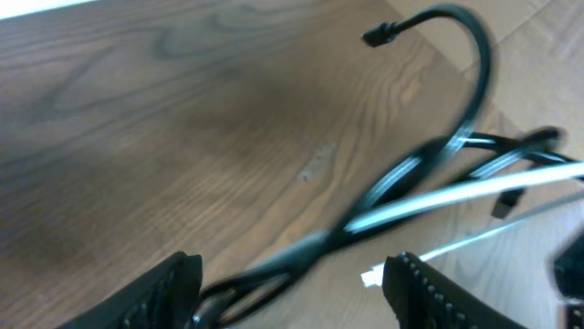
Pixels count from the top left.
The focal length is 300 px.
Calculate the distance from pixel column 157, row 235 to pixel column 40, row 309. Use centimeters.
Around 8.4 centimeters, point to point.
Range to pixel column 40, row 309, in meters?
0.198 meters or so.
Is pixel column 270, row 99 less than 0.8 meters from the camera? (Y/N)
Y
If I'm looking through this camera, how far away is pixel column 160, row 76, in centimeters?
Roughly 32.2 centimeters from the viewpoint.
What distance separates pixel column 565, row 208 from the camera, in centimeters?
Approximately 59.6 centimeters.
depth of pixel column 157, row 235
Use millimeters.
The camera is 250 millimeters from pixel column 157, row 235.
